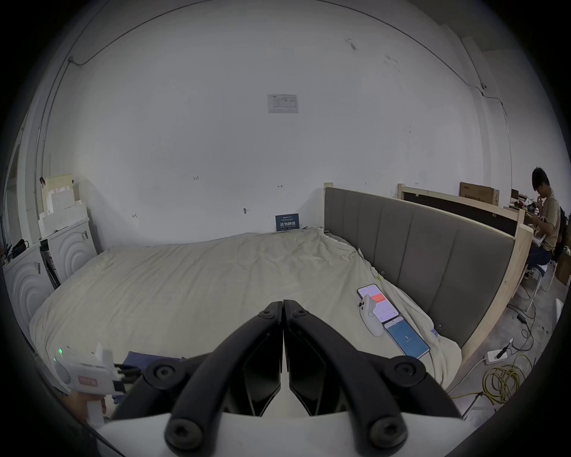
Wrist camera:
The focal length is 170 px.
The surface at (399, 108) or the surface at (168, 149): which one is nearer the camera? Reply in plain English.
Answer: It's the surface at (168, 149).
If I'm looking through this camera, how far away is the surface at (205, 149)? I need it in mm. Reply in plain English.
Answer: 1038 millimetres or so.
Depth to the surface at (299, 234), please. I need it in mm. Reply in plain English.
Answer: 1151 millimetres.
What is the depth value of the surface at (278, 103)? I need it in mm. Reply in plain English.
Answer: The depth is 1025 millimetres.
